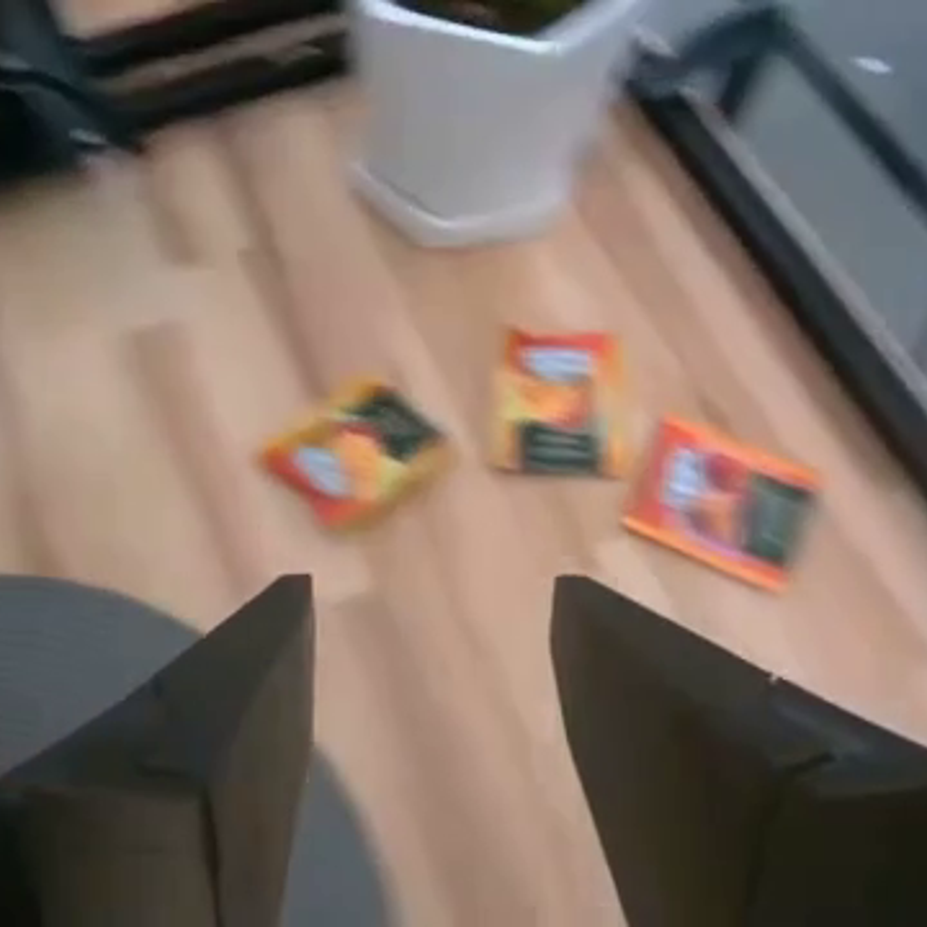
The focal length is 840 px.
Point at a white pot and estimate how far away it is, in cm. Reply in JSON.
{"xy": [487, 101], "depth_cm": 35.7}
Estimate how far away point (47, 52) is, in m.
0.466
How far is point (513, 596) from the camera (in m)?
0.375
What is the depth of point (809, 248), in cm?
43.3
